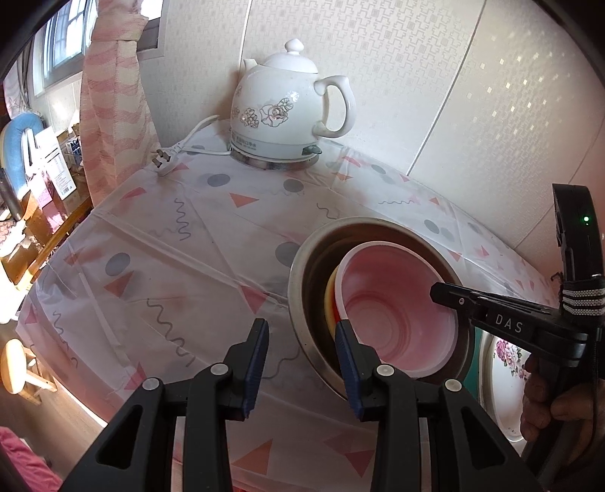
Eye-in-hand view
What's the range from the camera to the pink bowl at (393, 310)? 8.2 inches
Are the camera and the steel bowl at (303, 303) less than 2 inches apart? No
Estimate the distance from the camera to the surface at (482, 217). 16.6 inches
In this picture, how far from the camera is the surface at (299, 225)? 10.3 inches
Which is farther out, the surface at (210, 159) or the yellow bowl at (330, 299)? The surface at (210, 159)
